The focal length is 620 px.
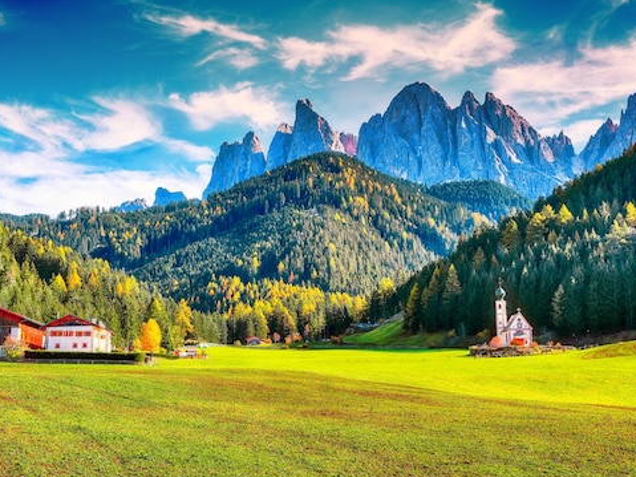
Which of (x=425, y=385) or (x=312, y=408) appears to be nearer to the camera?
(x=312, y=408)

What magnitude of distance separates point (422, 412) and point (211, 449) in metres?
14.2

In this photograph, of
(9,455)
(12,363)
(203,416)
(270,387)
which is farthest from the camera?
(12,363)

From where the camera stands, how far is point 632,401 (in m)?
42.1

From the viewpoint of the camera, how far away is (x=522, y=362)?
242ft

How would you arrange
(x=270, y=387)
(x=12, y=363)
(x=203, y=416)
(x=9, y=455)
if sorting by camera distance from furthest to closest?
1. (x=12, y=363)
2. (x=270, y=387)
3. (x=203, y=416)
4. (x=9, y=455)

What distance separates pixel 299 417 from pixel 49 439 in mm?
12769

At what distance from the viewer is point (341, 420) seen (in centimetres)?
3261

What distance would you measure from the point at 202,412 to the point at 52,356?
47.0 metres

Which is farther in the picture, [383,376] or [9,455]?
[383,376]

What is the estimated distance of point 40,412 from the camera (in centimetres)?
3105

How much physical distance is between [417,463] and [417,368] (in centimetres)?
4553

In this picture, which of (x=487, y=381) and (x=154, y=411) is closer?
(x=154, y=411)

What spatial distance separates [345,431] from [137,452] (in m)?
10.1

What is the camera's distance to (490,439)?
2844 centimetres

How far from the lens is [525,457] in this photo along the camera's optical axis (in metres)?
25.2

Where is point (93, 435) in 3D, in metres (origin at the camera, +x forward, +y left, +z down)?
(26.75, 9.78, 8.57)

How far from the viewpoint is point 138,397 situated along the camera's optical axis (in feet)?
125

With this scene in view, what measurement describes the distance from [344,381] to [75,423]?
25.9 metres

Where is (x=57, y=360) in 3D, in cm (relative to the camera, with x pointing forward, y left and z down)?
(7194, 3053, 1435)

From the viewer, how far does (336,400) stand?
39.6 meters

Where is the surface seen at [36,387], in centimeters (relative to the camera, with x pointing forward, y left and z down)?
(3906, 1794, 949)

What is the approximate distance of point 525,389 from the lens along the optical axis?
50455 mm
